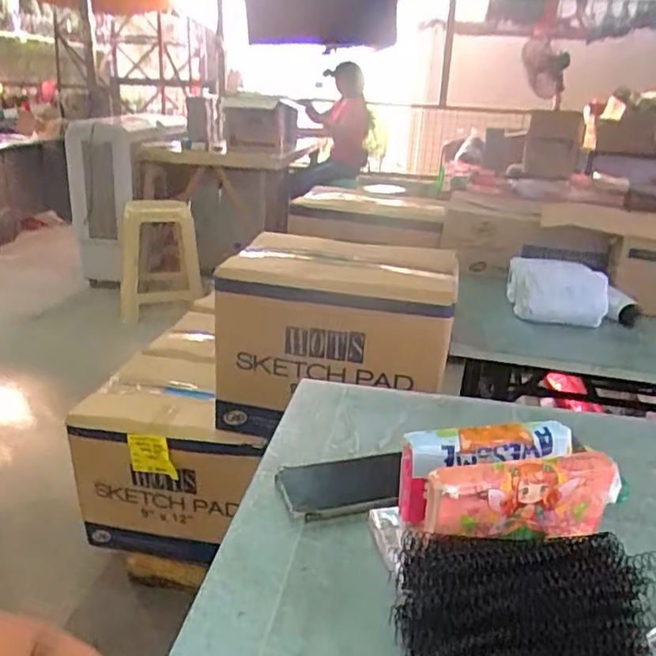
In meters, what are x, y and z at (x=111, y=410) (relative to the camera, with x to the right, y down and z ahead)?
(-0.528, 0.201, 1.504)

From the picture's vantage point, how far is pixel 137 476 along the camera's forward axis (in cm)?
146.9

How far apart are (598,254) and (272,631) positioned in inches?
67.54

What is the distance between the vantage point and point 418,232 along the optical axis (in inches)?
76.90

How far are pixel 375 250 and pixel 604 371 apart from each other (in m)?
0.642

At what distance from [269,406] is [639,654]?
3.248 feet

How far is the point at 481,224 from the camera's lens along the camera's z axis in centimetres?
200.9

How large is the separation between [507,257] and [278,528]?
1625 mm

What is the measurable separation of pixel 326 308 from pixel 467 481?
799 millimetres

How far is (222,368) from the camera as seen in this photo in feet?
4.531

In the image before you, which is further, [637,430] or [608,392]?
[608,392]

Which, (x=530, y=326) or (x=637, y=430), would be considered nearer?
(x=637, y=430)

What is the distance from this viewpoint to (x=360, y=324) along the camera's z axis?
1232 millimetres

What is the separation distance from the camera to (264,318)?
1277mm

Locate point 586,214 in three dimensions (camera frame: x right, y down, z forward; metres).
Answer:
(1.079, -0.473, 2.573)

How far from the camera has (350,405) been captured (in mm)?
820

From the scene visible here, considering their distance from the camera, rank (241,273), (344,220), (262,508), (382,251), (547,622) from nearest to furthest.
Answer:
(547,622) < (262,508) < (241,273) < (382,251) < (344,220)

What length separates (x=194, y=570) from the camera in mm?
1582

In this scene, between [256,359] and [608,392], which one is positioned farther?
[608,392]

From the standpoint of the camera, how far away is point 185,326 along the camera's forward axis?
1990 millimetres

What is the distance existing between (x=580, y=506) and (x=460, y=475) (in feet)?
0.394

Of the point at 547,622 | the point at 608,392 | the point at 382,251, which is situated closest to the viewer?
the point at 547,622

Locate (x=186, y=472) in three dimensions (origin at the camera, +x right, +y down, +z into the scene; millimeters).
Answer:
(-325, 331, 1415)
